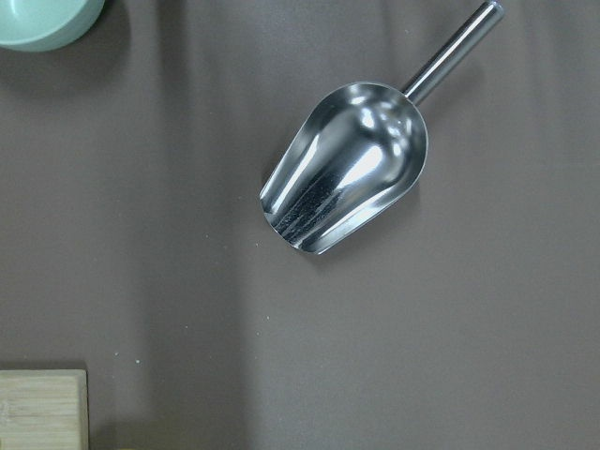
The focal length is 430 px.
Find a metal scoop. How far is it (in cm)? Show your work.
Position in the image: (354, 157)
Edge pixels: (360, 83), (423, 164)
Size in pixels = √((423 - 360)² + (164 - 83)²) = 103 px
Real size ≈ 8.0 cm
Distance = focal length × real size / size in pixels = 430 × 8.0 / 103 = 33.4 cm
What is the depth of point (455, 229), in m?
0.370
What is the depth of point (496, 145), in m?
0.371
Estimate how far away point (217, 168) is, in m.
0.375
